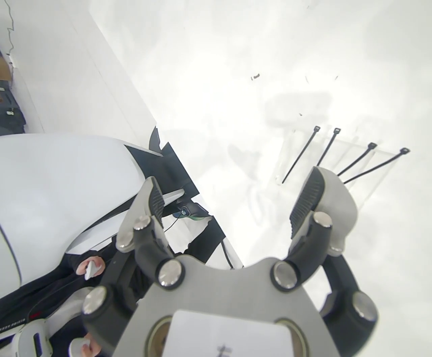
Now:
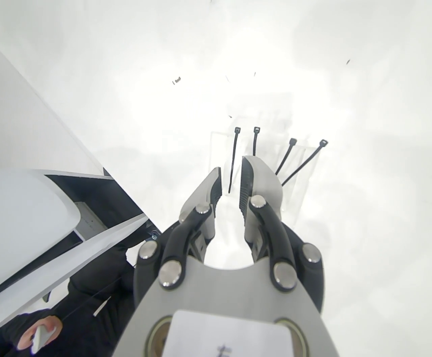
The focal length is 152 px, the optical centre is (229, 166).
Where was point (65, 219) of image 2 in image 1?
[136, 181]
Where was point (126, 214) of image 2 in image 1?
[166, 187]
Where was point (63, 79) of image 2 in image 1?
[152, 66]
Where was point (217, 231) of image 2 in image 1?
[261, 215]
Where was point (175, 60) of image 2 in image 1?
[258, 58]
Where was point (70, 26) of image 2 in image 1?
[167, 20]
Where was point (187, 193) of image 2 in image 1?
[241, 177]
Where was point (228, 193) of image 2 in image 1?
[282, 183]
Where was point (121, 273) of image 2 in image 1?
hidden
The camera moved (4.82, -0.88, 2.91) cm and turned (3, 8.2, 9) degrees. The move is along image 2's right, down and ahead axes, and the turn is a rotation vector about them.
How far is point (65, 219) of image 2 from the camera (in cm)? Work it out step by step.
In image 1: (136, 181)
Lens distortion: small
Without the rotation = (136, 181) rotated by (-3, -8.2, -9) degrees = (107, 209)
Parallax in x = 107 - 65 = 42 px
Pixels from centre = 107 - 229 = -122 px
Depth = (focal length * move right - pixels from centre * move ahead) / parallax = (152 * 4.82 - (-122) * 2.91) / 42 = (732.64 - (-355.02)) / 42 = 1087.66 / 42 = 25.9 cm
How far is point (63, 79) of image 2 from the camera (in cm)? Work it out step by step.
In image 1: (152, 66)
Lens distortion: small
Without the rotation = (152, 66) rotated by (-3, -8.2, -9) degrees = (110, 84)
Parallax in x = 110 - 63 = 47 px
Pixels from centre = 110 - 229 = -119 px
Depth = (focal length * move right - pixels from centre * move ahead) / parallax = (152 * 4.82 - (-119) * 2.91) / 47 = (732.64 - (-346.29)) / 47 = 1078.93 / 47 = 23.0 cm
